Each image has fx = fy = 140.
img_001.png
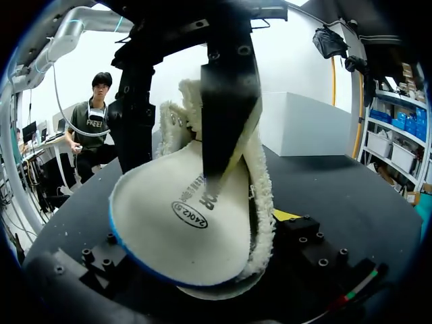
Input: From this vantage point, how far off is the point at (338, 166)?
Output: 0.242 meters
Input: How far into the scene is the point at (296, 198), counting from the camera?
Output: 0.156 meters
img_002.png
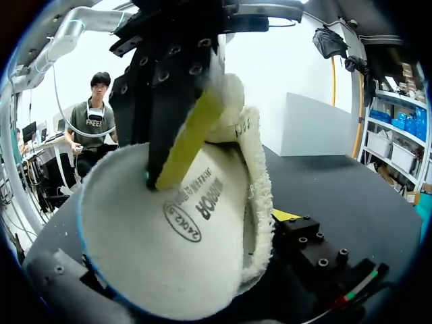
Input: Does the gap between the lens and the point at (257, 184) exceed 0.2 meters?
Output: no
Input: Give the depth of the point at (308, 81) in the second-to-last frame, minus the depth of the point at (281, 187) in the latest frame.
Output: 1.086 meters
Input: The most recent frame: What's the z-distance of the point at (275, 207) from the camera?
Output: 0.143 meters
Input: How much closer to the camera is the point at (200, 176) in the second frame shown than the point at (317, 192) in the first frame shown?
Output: 0.065 meters
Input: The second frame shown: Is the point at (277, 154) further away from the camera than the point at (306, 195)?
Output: yes
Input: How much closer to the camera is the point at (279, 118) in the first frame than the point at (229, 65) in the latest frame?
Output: 0.991 meters
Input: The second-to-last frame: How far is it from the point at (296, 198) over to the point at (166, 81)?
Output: 1.610 meters
